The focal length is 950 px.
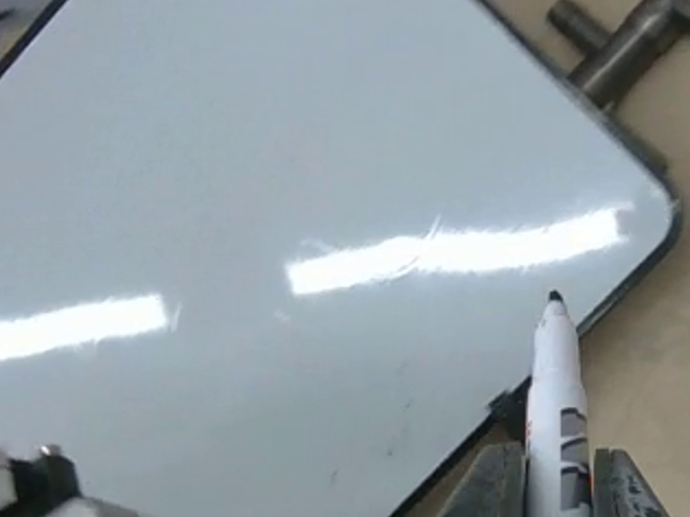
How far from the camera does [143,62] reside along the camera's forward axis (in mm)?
501

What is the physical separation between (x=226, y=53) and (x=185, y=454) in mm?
200

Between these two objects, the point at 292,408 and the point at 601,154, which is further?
the point at 292,408

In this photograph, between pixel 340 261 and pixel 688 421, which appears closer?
pixel 688 421

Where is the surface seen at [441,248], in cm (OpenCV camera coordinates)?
(4.7, -0.5, 46.2)

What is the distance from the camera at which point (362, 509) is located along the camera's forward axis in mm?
479

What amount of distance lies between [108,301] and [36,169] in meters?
0.073

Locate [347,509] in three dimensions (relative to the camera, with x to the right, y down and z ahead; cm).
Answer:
(0.2, 12.5, 48.2)

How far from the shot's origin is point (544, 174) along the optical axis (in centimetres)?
44.6

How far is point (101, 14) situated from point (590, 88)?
0.246 metres

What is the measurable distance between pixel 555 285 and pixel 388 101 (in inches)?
4.66

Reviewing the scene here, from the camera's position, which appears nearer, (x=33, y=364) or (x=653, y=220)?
(x=653, y=220)

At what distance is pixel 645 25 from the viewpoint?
0.496 metres

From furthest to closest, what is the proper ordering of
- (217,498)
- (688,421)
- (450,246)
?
(217,498) > (450,246) > (688,421)

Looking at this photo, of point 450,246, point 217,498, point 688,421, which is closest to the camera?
point 688,421

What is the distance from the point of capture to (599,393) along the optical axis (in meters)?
0.461

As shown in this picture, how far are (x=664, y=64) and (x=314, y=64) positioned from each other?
0.190 metres

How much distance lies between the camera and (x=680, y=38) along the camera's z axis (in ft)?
1.657

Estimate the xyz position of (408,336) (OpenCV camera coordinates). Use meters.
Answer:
(0.032, 0.038, 0.469)

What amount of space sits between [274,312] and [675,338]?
0.198 meters

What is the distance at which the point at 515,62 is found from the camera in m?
0.449

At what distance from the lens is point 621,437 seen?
0.445 metres

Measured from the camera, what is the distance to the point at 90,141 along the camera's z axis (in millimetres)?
511
